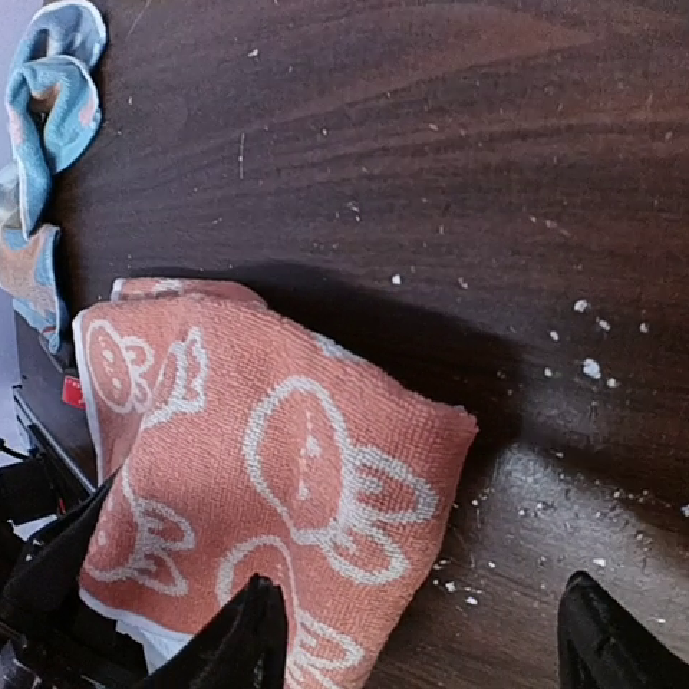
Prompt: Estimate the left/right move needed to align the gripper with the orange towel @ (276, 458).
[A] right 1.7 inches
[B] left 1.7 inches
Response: [B] left 1.7 inches

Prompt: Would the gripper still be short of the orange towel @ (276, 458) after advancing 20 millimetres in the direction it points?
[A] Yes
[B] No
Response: [A] Yes

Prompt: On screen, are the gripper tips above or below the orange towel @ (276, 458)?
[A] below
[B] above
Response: [A] below

